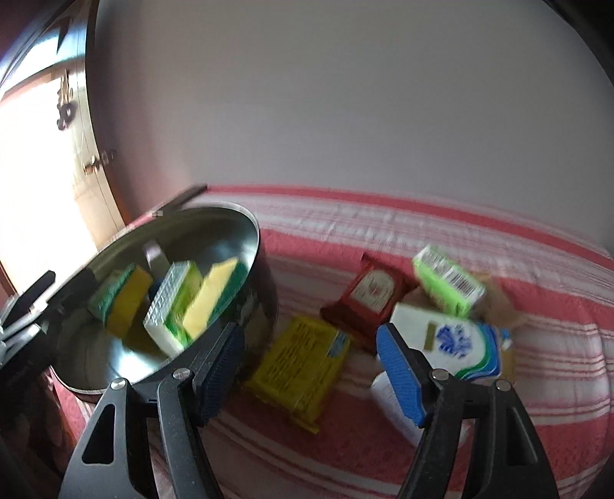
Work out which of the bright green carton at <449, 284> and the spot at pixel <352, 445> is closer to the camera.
spot at pixel <352, 445>
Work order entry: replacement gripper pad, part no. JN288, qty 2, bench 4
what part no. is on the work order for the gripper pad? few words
Part no. JN288
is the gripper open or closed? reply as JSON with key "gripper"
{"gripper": "open"}
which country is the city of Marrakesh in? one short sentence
Marrakesh is in Morocco.
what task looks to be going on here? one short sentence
Small packaged items are being sorted between the table and a round container.
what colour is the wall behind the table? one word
Grey
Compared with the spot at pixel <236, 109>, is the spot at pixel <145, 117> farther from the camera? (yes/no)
Yes.
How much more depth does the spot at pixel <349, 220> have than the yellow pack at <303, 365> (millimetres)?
203
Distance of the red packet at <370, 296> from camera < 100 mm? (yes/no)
No.
